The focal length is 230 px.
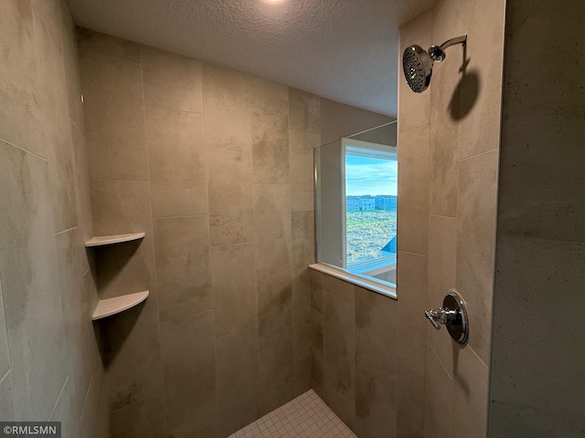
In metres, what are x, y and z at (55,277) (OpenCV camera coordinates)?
(-0.67, 0.17, 0.64)

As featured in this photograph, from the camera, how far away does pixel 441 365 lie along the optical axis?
925 millimetres

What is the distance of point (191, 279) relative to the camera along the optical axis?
4.45 feet

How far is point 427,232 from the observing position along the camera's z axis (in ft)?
3.39

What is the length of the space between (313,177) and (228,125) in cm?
74

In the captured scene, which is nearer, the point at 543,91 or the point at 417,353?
the point at 543,91

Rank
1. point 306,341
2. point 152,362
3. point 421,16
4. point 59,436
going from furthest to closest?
point 306,341 → point 152,362 → point 421,16 → point 59,436

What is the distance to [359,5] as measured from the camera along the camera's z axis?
971 mm

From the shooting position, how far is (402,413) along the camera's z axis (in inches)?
47.8

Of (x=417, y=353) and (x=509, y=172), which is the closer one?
(x=509, y=172)

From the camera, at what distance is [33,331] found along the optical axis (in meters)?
0.50

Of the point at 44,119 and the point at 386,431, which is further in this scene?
the point at 386,431

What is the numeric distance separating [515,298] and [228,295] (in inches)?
55.2

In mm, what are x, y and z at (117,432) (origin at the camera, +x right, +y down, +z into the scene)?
(-946, 1153, 1218)

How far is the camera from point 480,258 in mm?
672

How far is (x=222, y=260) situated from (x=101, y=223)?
2.13 feet

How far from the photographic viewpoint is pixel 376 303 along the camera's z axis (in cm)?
132

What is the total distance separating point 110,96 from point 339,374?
2.18 metres

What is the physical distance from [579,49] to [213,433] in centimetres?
222

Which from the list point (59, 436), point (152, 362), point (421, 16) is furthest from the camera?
point (152, 362)

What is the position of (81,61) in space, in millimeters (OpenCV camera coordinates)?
(-987, -739, 1056)

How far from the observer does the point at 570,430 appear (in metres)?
0.35

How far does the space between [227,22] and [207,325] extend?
1.65 m
